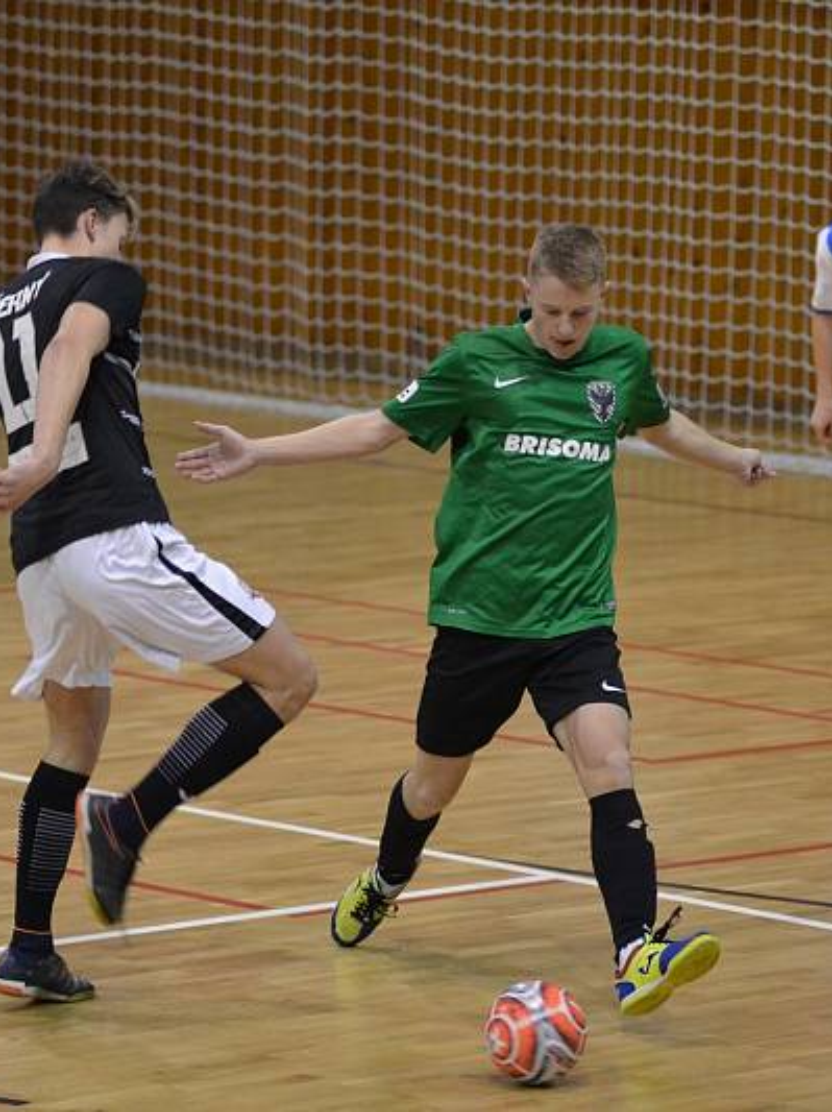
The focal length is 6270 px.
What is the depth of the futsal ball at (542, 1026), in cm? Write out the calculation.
Opposite edges: (536, 979), (536, 1086)
Physical span ≈ 18.9 cm
Span in the image = 1086 − 979 = 107 px
Distance = focal length × physical span / span in the image = 6270 × 18.9 / 107 = 1107.5 cm
